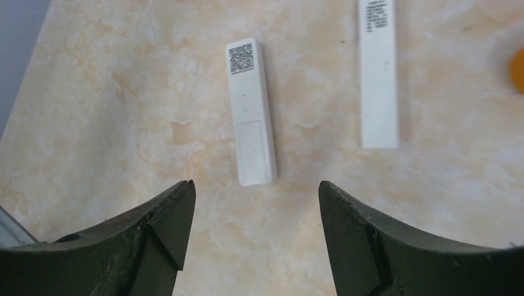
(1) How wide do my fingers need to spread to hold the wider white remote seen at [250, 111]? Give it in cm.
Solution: Approx. 3.9 cm
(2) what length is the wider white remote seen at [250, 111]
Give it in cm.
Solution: Approx. 14.9 cm
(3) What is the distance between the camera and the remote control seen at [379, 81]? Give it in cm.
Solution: Approx. 22.2 cm
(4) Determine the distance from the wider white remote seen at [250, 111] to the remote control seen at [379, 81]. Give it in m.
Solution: Approx. 0.122 m
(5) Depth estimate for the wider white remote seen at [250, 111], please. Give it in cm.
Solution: Approx. 27.2 cm
